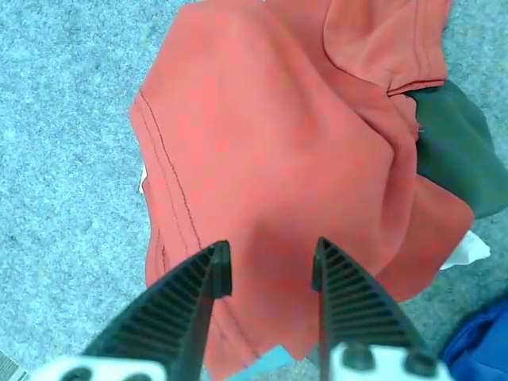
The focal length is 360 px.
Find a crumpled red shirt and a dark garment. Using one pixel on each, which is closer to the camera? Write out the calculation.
Crumpled red shirt: at (270, 159), depth ≈ 14.9 cm
Dark garment: at (452, 152), depth ≈ 19.1 cm
Comparison: 14.9 < 19.1
Answer: crumpled red shirt
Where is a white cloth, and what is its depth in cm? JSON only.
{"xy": [469, 250], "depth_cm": 20.5}
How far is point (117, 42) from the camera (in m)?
0.266
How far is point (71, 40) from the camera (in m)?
0.267
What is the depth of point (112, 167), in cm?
27.0
